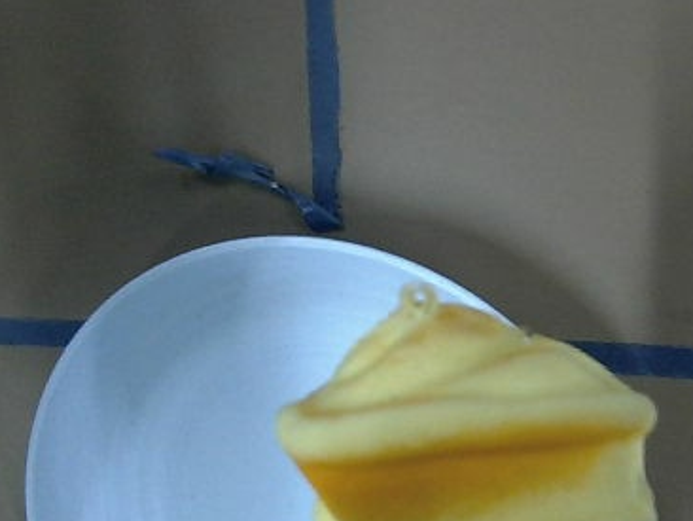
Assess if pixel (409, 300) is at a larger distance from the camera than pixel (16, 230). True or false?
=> False.
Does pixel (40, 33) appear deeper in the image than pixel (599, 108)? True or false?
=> True.
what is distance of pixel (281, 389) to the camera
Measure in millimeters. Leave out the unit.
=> 293
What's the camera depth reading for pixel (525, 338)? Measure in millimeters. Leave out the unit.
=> 132
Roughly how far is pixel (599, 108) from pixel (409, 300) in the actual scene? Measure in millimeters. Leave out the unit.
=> 130
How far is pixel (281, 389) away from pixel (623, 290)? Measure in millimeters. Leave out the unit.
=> 116
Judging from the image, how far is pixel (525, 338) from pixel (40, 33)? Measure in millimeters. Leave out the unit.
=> 226
